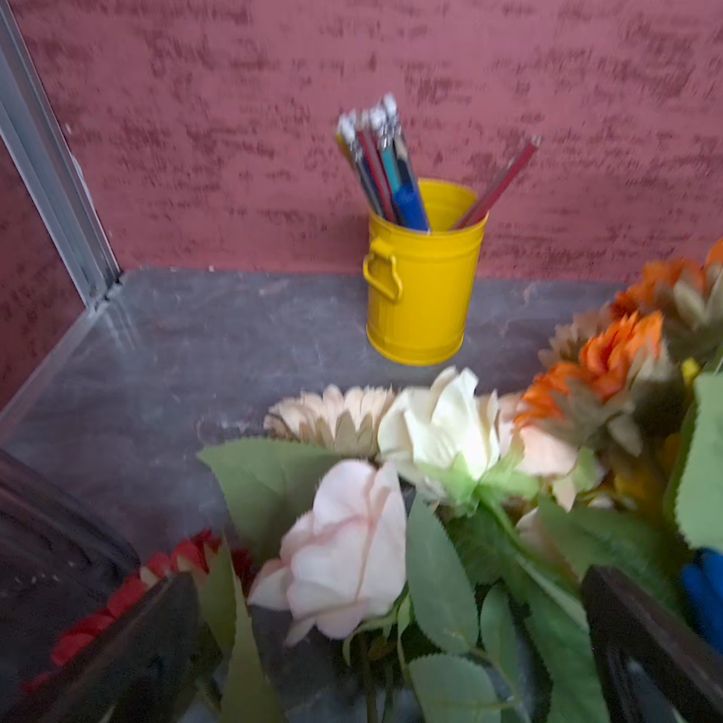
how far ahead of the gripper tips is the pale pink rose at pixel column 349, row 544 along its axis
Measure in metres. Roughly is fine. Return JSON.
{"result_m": 0.05}
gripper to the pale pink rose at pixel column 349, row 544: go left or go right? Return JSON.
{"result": "left"}
